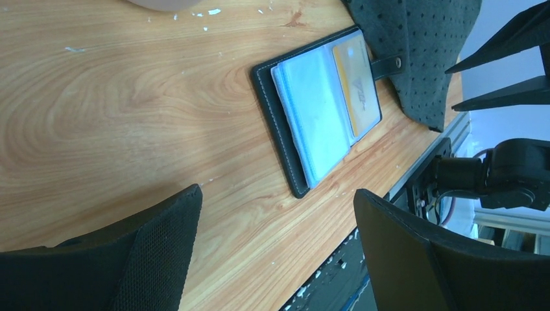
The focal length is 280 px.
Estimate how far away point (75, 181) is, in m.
0.120
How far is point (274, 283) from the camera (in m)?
0.208
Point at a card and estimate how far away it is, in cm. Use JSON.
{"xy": [350, 54], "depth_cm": 25.5}
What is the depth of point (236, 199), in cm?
18.1
